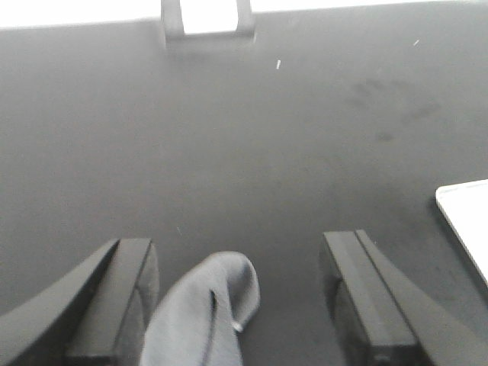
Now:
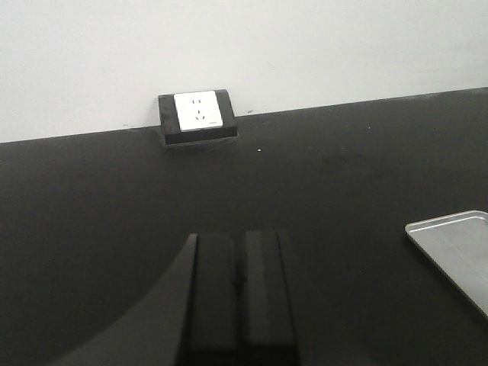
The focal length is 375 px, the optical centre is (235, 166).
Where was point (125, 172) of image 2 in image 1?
[116, 83]
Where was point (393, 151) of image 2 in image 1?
[439, 78]
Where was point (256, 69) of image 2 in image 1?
out of view
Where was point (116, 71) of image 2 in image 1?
out of view
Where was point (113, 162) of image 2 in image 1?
[102, 66]
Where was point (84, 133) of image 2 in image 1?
[68, 23]
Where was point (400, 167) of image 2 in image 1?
[444, 102]
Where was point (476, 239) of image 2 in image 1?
out of view
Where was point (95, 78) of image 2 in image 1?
out of view
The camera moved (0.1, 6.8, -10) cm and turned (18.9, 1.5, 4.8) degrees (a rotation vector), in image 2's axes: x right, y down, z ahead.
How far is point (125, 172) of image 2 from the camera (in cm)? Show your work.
Match in image 1: (116, 83)
Lens distortion: small
Corrected for the turn = (116, 83) rotated by (-18.9, -1.5, -4.8) degrees = (105, 219)
Shift in y = 219 - 172 = 47 px
Pixels from centre = 219 - 166 = 53 px
Depth = (focal length * move down - pixels from centre * move ahead) / shift = (375 * 6.8 - 53 * (-10)) / 47 = (2550 - (-530)) / 47 = 3080 / 47 = 65.5 cm
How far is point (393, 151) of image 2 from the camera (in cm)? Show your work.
Match in image 1: (439, 78)
Lens distortion: small
Corrected for the turn = (439, 78) rotated by (-18.9, -1.5, -4.8) degrees = (418, 188)
Shift in y = 188 - 151 = 37 px
Pixels from centre = 188 - 166 = 22 px
Depth = (focal length * move down - pixels from centre * move ahead) / shift = (375 * 6.8 - 22 * (-10)) / 37 = (2550 - (-220)) / 37 = 2770 / 37 = 74.9 cm
